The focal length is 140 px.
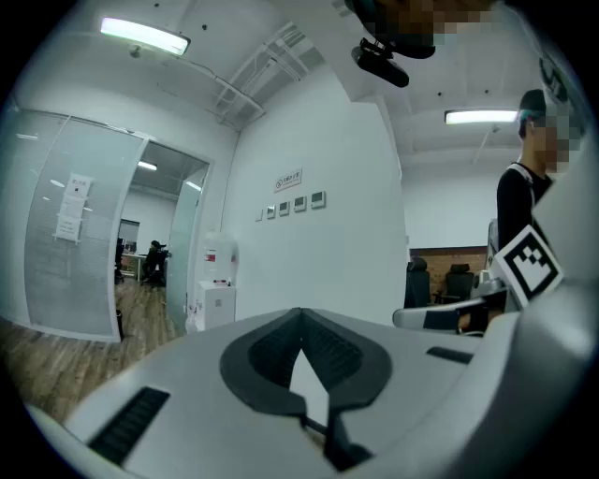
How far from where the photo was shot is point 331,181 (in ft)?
2.41

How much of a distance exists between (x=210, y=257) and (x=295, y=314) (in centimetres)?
125.3

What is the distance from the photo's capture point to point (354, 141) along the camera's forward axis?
2.213 feet

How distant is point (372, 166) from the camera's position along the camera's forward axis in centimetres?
59.4

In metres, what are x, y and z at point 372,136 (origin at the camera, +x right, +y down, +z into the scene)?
(0.405, -0.557, 0.607)

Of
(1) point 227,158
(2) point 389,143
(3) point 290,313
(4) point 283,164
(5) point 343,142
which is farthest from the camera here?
(1) point 227,158

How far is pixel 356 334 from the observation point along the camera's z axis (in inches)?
2.47

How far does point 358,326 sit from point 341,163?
82.6cm

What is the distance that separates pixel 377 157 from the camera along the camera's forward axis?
0.58 m

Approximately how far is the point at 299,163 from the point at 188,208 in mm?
1767

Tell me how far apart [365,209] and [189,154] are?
2.19 m

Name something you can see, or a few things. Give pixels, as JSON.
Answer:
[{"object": "water dispenser", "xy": [216, 276]}, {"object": "glass partition", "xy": [84, 244]}]

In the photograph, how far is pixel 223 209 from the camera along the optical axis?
1689 millimetres

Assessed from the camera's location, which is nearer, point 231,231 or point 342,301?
point 342,301

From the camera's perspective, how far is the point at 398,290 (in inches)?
18.15

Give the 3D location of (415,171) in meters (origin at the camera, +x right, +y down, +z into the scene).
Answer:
(2.495, -1.445, 2.324)

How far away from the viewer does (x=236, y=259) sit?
1256mm

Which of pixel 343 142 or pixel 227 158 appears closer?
pixel 343 142
